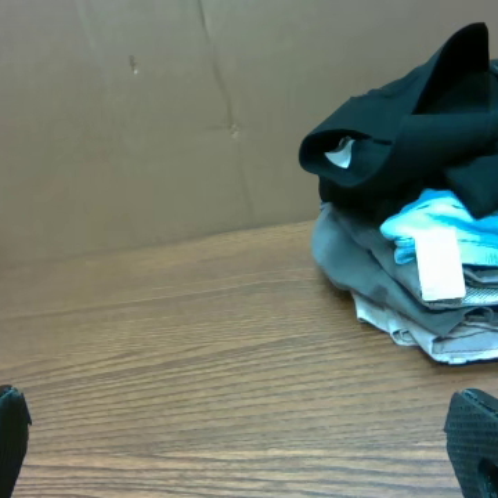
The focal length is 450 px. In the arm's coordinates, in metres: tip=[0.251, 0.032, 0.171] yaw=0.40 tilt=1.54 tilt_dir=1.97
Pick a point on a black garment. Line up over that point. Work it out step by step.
Black garment: at (479, 129)
Spot straight below the gripper: below the picture
Gap right in the picture ≈ 0.167 m
Gap up in the picture ≈ 0.250 m
Picture right, in the arm's axes = (cos(yaw), sin(yaw)) = (cos(0.40), sin(0.40)) = (0.921, 0.389)
Picture up, in the arm's axes = (-sin(yaw), cos(yaw)) = (-0.389, 0.921)
Move = gap right × picture right + gap up × picture up = 0.167 × (0.921, 0.389) + 0.250 × (-0.389, 0.921) = (0.057, 0.295) m
New position = tip + move = (0.251, 0.032) + (0.057, 0.295) = (0.308, 0.327) m
Length of the move = √(0.057² + 0.295²) = 0.300 m
Lined up before moving (within 0.02 m)? 0.300 ≥ 0.02, so no
